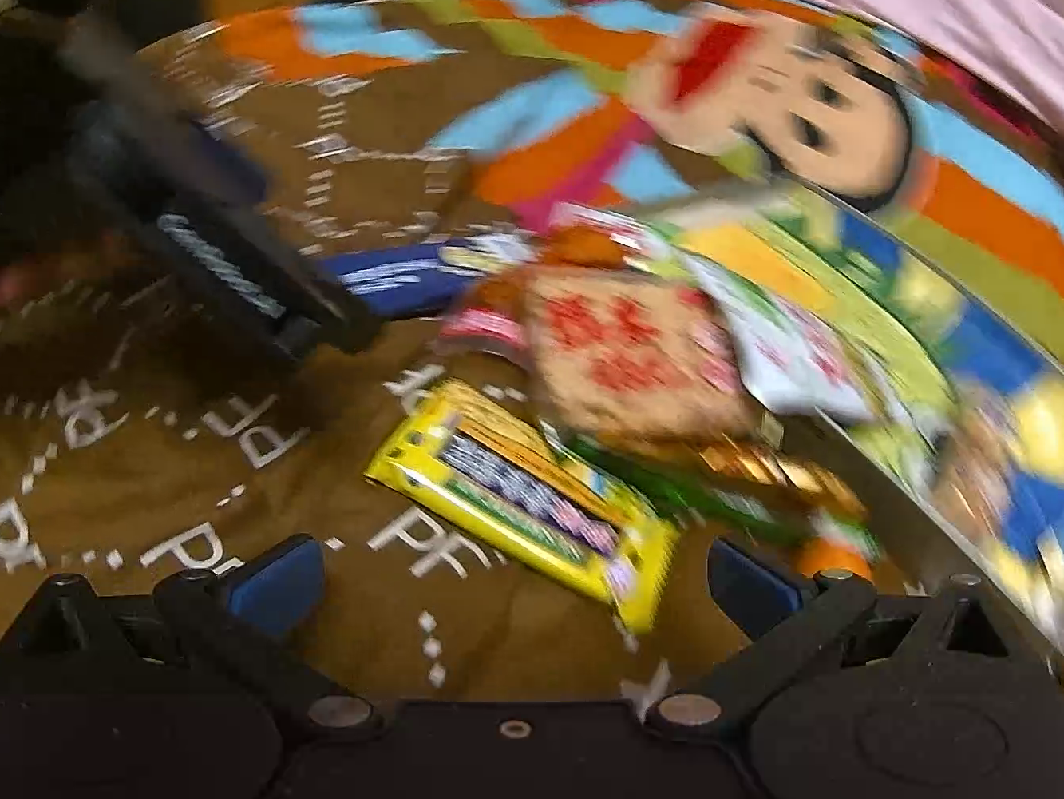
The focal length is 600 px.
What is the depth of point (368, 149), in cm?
34.0
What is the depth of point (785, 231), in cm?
43.5
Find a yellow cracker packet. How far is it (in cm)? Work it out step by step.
Position in the image: (461, 455)
Endpoints: (403, 423), (666, 576)
Apparent size = √((666 − 403)² + (576 − 423)²) = 304 px
Real size ≈ 10.9 cm
Depth = focal length × real size ÷ apparent size = 600 × 10.9 ÷ 304 = 21.5 cm
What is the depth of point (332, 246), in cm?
28.5
